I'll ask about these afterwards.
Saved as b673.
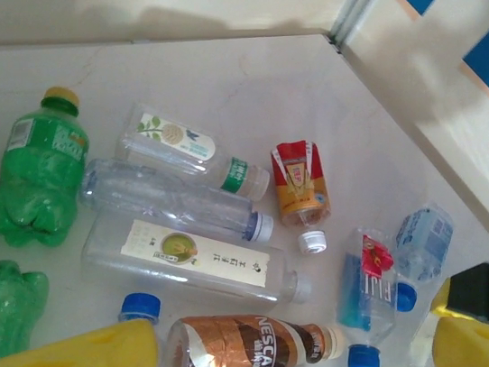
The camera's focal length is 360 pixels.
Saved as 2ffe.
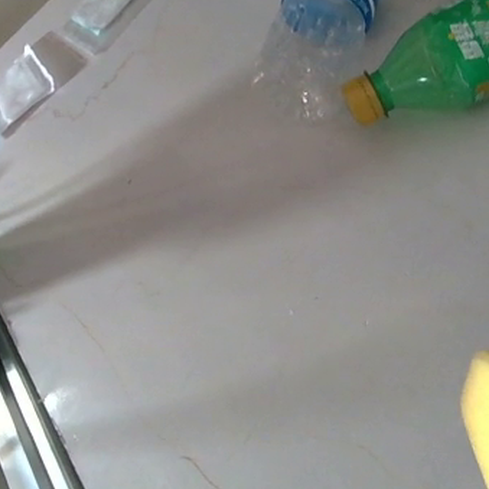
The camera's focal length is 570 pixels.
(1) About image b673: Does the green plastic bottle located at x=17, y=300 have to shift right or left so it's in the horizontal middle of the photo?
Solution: right
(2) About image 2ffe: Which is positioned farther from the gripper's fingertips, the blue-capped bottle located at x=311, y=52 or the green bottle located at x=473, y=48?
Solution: blue-capped bottle
